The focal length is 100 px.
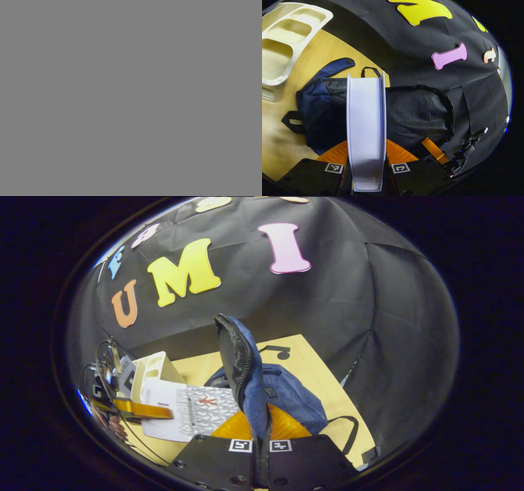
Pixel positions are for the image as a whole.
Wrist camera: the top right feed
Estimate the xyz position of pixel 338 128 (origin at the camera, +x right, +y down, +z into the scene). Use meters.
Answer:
(-0.139, 0.093, 0.218)

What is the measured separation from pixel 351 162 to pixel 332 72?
31.3 centimetres

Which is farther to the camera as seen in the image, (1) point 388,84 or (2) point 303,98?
(1) point 388,84

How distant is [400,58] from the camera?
52.8cm

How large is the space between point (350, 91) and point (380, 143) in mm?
71

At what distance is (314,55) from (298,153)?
358mm

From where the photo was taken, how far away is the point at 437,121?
9.98 inches

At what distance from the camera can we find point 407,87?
28.0cm

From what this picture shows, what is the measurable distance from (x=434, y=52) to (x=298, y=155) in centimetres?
72.9

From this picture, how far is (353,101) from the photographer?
0.094m

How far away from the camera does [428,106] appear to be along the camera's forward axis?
257 millimetres

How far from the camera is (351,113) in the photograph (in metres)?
0.092

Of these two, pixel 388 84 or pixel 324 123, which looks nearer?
pixel 324 123

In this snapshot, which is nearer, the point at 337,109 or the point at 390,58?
the point at 337,109

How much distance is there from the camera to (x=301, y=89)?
17.5 centimetres

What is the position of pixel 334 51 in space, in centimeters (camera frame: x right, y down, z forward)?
(-23.0, -23.1, 31.4)

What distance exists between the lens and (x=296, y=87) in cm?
16.1
